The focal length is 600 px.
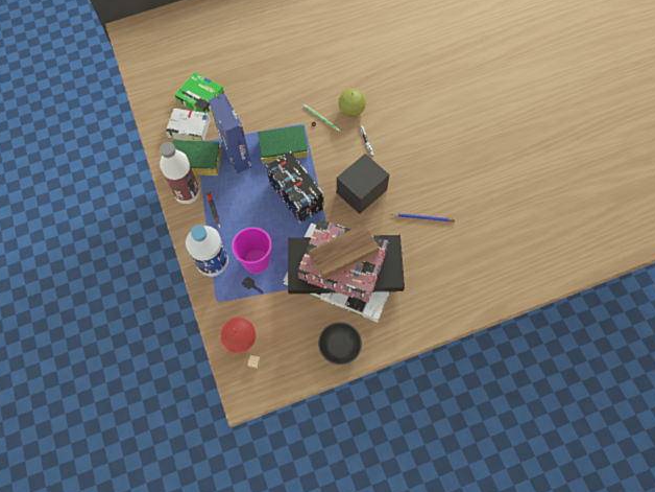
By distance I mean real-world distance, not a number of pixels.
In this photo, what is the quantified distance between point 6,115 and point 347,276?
199.5 cm

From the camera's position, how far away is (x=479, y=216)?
1.323 meters

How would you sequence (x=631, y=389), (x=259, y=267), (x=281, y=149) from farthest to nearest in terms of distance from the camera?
(x=631, y=389)
(x=281, y=149)
(x=259, y=267)

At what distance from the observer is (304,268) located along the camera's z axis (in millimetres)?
1173

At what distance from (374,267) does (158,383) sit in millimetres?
1151

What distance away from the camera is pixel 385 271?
1223 millimetres

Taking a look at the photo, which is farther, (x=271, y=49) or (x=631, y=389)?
(x=631, y=389)

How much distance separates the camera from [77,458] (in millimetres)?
1919

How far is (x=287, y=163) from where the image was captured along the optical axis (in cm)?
129.5

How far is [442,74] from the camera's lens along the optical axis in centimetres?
148.0

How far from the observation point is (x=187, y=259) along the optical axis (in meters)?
1.289

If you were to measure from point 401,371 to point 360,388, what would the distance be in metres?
0.147

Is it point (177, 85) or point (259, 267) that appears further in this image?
point (177, 85)

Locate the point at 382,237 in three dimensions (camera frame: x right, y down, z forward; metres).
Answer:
(0.113, -0.017, 1.253)

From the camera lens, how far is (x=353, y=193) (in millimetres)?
1277

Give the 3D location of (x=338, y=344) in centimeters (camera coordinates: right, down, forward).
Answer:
(2.2, 19.6, 120.8)

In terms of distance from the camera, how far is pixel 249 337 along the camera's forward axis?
1.163 m

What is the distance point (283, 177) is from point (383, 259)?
277 mm

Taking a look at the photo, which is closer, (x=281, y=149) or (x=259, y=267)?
(x=259, y=267)

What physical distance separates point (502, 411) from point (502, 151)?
0.959 m

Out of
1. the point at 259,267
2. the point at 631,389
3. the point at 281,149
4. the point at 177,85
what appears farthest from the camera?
the point at 631,389

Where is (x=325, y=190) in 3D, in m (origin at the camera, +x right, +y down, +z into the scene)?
(-0.004, -0.124, 1.354)

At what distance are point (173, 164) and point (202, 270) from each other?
0.224 metres
